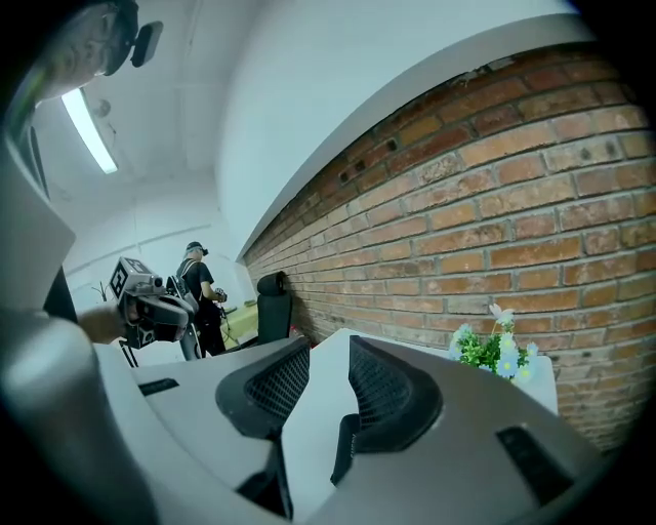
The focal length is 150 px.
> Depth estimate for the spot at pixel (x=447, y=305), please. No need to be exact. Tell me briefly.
The spot at pixel (x=447, y=305) sits about 362 mm away.
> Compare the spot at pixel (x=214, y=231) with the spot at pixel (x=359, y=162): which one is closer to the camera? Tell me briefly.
Looks like the spot at pixel (x=359, y=162).
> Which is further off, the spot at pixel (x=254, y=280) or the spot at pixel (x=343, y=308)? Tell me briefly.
The spot at pixel (x=254, y=280) is the farther one.
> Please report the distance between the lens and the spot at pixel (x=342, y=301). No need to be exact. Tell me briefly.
Its depth is about 712 mm.
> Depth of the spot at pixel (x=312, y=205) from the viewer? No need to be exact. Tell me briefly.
Looks like 687 mm.
